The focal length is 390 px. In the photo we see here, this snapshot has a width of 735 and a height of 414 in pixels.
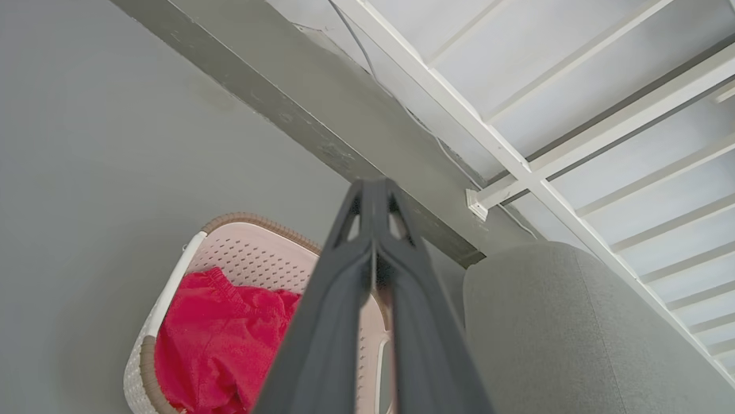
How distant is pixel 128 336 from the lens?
43.5cm

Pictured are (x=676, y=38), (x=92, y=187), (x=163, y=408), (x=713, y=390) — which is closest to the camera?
(x=163, y=408)

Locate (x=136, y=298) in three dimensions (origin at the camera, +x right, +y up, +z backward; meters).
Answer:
(-0.273, -0.108, -0.457)

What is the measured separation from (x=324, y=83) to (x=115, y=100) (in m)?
0.419

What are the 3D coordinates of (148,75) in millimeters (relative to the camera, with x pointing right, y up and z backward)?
(-361, 216, -604)

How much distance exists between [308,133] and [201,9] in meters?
0.298

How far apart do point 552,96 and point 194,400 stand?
105.6 centimetres

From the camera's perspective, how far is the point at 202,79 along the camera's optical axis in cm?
68.2

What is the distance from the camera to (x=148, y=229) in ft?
1.649

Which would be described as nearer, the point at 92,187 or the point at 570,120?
the point at 92,187

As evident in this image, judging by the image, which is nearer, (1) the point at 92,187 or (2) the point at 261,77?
(1) the point at 92,187

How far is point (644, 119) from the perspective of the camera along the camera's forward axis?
806 mm

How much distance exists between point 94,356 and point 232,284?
18.0cm

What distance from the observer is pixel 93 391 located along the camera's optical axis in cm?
39.3

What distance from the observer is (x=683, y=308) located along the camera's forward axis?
4.051ft

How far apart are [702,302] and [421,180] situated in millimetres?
992

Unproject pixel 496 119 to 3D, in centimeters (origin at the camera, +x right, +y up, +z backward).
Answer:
(28.8, 19.6, -85.6)

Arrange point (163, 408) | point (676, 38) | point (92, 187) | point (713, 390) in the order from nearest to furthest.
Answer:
1. point (163, 408)
2. point (92, 187)
3. point (713, 390)
4. point (676, 38)

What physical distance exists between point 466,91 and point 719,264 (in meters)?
0.876

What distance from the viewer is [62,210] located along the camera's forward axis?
1.444 ft

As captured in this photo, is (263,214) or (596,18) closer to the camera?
(263,214)

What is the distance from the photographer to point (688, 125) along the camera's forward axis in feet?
3.254

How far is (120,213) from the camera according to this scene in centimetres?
48.6
